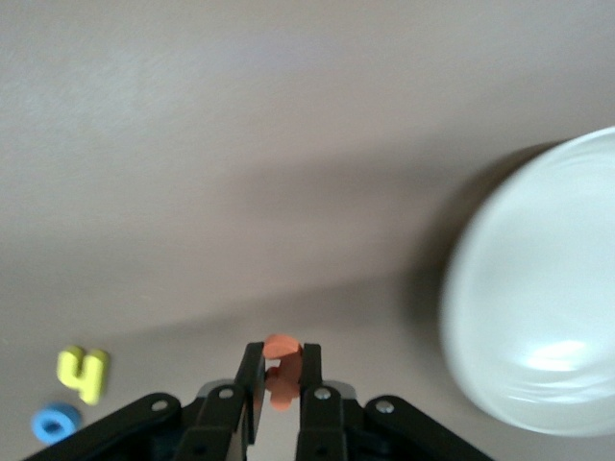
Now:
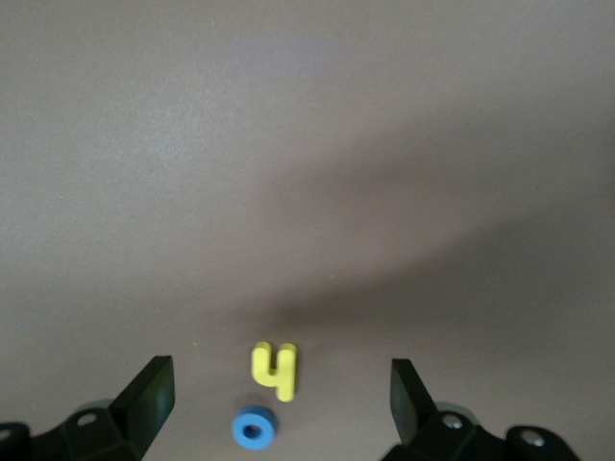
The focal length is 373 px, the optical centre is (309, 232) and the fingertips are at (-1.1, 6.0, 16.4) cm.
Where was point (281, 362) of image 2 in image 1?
[88, 366]
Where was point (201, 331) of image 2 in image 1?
[12, 330]
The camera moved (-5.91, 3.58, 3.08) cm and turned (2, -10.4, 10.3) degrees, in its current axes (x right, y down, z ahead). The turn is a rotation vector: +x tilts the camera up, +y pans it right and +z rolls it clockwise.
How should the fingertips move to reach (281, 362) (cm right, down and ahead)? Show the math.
Match in image 1: (88, 366)
Lens distortion: small
Without the rotation = (88, 366) rotated by (-2, 10.4, -10.3) degrees = (195, 399)
Shift in x = 195 - 281 = -86 px
Pixels from centre = 195 - 309 = -114 px
Depth = (focal length * move right - pixels from centre * move ahead) / shift = (373 * (-5.91) - (-114) * 3.08) / (-86) = (-2204.43 - (-351.12)) / (-86) = -1853.31 / (-86) = 21.6 cm
Right of the camera = (x - centre x) * depth / focal length = (281 - 309) * 21.6 / 373 = -1.6 cm
Down from the camera = (y - centre y) * depth / focal length = (362 - 232) * 21.6 / 373 = 7.5 cm
Offset = (right, down, depth) - fingertips = (-1.6, 7.5, 21.6) - (-1.1, 6.0, 16.4) = (-0.5, 1.5, 5.2) cm
Would the fingertips close on that exact spot? no
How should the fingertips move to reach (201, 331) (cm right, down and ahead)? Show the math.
Match in image 1: (12, 330)
Lens distortion: small
Without the rotation = (12, 330) rotated by (-2, 10.4, -10.3) degrees = (127, 373)
Shift in x = 127 - 201 = -74 px
Pixels from centre = 127 - 309 = -182 px
Depth = (focal length * move right - pixels from centre * move ahead) / shift = (373 * (-5.91) - (-182) * 3.08) / (-74) = (-2204.43 - (-560.56)) / (-74) = -1643.87 / (-74) = 22.2 cm
Right of the camera = (x - centre x) * depth / focal length = (201 - 309) * 22.2 / 373 = -6.4 cm
Down from the camera = (y - centre y) * depth / focal length = (331 - 232) * 22.2 / 373 = 5.9 cm
Offset = (right, down, depth) - fingertips = (-6.4, 5.9, 22.2) - (-1.1, 6.0, 16.4) = (-5.3, -0.1, 5.8) cm
Would the fingertips close on that exact spot? no
